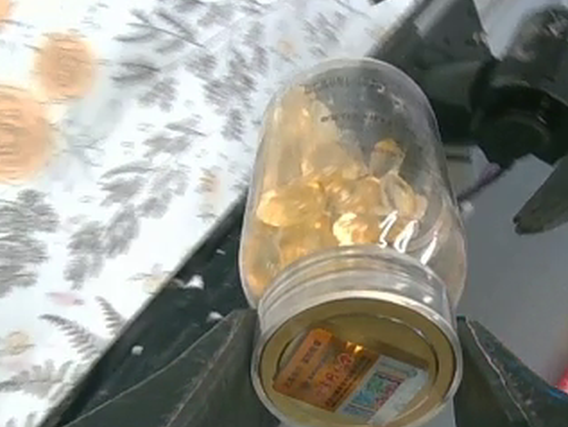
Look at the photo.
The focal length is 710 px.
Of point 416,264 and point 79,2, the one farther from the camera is point 79,2.
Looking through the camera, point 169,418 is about 90 mm away.
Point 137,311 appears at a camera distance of 368 mm.
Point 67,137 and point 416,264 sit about 248 mm from each other.
